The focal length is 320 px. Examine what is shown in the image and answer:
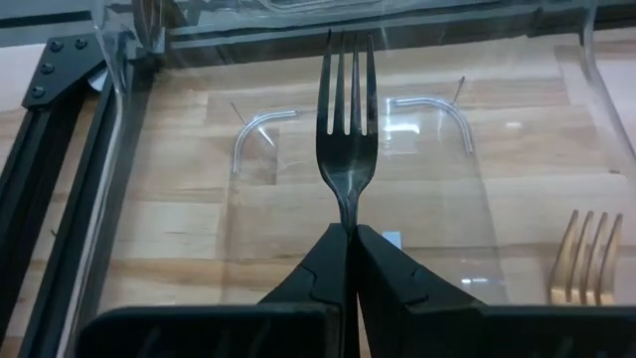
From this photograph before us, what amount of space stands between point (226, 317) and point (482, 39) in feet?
0.779

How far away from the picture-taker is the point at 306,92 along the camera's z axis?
21.6 cm

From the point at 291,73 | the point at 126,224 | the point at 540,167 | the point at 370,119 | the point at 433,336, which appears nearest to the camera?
the point at 433,336

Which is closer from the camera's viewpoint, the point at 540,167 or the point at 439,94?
the point at 540,167

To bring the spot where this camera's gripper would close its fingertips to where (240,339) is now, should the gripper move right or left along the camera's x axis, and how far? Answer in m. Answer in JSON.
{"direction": "left", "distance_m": 0.019}

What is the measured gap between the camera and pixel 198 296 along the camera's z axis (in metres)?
0.178

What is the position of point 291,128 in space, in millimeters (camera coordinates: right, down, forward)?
(-19, -34, 208)

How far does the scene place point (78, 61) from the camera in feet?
0.732

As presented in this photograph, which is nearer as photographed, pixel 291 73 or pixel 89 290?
pixel 89 290

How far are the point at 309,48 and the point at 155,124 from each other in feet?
0.394

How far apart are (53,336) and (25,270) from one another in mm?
59

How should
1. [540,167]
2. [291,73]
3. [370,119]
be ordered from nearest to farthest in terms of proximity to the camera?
[370,119] < [540,167] < [291,73]

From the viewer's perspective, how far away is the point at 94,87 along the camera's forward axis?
0.719ft

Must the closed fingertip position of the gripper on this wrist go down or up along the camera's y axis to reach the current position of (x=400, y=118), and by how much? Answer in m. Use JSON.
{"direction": "up", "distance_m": 0.058}

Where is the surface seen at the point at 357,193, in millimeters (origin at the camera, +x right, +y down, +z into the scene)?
(12, 4, 107)

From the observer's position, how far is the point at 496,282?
15.9 cm

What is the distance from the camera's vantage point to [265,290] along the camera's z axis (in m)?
0.174

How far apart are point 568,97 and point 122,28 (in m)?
0.294

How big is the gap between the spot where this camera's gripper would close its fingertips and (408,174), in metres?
0.089

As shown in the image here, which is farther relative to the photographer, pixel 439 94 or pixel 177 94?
pixel 177 94

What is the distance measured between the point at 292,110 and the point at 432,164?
95mm

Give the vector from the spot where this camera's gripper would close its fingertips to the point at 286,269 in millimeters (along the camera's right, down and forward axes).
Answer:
(-29, 29, 67)

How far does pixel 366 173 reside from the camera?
110mm

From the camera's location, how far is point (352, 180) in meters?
0.109

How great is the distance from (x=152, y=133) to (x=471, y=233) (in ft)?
0.697

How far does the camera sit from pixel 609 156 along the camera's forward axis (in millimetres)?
174

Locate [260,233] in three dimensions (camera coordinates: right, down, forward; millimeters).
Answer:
(-35, 30, 186)
